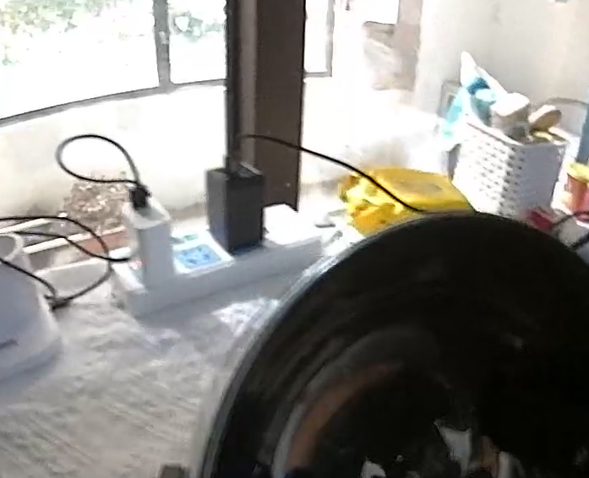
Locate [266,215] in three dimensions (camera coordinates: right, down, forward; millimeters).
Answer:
(-26, -22, 488)

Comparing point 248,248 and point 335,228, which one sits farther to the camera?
point 335,228

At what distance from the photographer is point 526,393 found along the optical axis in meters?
0.124

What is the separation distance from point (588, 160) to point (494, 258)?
3.655ft

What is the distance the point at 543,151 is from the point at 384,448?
18.71 inches

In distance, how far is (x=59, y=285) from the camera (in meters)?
0.421

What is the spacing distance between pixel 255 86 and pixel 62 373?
36.1 centimetres

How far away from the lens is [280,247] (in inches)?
17.95

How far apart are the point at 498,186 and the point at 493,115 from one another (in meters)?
0.076

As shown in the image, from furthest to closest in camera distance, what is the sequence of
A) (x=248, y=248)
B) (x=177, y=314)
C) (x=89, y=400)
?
(x=248, y=248), (x=177, y=314), (x=89, y=400)

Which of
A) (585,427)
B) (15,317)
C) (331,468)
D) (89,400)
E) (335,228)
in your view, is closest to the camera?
(585,427)

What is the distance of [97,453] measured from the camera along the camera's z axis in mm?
280

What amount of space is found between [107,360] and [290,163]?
0.345 metres

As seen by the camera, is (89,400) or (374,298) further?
(89,400)

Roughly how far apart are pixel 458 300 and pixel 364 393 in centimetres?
3.5

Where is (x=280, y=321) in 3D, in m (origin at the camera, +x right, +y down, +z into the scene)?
(-0.002, 0.015, 0.095)

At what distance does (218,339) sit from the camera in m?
0.382

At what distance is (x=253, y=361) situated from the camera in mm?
92

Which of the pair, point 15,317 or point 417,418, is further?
point 15,317

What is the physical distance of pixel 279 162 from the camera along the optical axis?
0.609m

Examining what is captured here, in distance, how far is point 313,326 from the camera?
11.3 cm

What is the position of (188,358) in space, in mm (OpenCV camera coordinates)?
(-77, 85, 361)

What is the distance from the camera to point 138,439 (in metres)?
0.294
